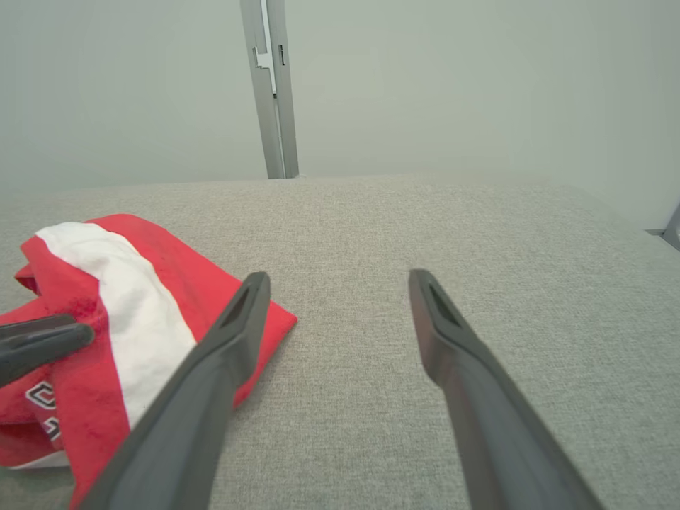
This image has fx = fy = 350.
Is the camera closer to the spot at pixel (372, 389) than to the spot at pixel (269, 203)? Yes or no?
yes

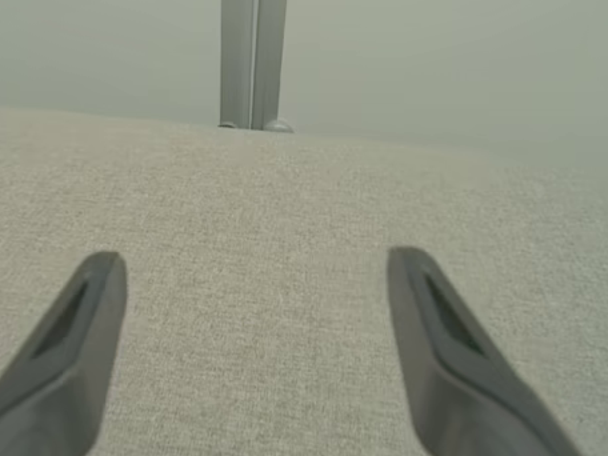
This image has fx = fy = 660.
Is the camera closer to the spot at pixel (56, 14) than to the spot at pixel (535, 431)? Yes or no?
no

